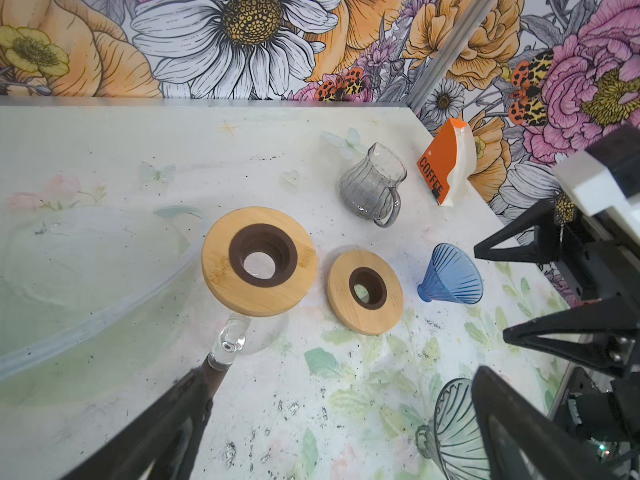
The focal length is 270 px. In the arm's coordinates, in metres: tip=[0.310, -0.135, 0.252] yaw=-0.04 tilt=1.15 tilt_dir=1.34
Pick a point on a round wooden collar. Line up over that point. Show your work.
Round wooden collar: pixel (256, 229)
Where the gripper would land: (243, 428)
Error right in the image ≈ -0.034 m (measured in the arm's xy plane; from this camera angle, the point appears right of the landing spot)
Error up in the image ≈ 0.139 m
Image right, in the arm's axes = (cos(yaw), sin(yaw)) = (cos(-0.04), sin(-0.04)) = (0.999, -0.040)
Image up, in the arm's axes = (-sin(yaw), cos(yaw)) = (0.040, 0.999)
Move = error right · image right + error up · image up = -0.034 · (0.999, -0.040) + 0.139 · (0.040, 0.999) = (-0.028, 0.140) m
Goal = tip + move = (0.310, -0.135) + (-0.028, 0.140) = (0.282, 0.005) m
Distance to move = √((-0.028)² + 0.140²) = 0.143 m
Lined up before the move (within 0.02 m)? 0.143 ≥ 0.02, so no
